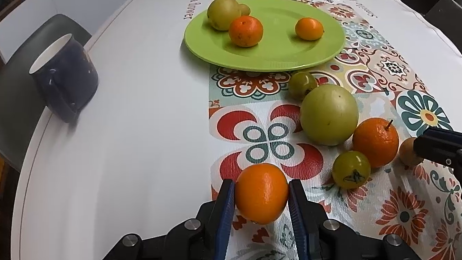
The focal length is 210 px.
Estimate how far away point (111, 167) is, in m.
0.158
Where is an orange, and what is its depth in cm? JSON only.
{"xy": [262, 197], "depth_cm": 10.1}
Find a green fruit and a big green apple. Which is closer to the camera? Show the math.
Green fruit: pixel (222, 13), depth: about 24.3 cm
Big green apple: pixel (329, 114), depth: about 14.7 cm
Compare the depths: 14.7 < 24.3
Closer: big green apple
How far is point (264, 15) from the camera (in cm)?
30.4
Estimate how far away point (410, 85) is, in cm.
22.7
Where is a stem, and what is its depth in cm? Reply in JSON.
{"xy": [389, 124], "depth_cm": 14.2}
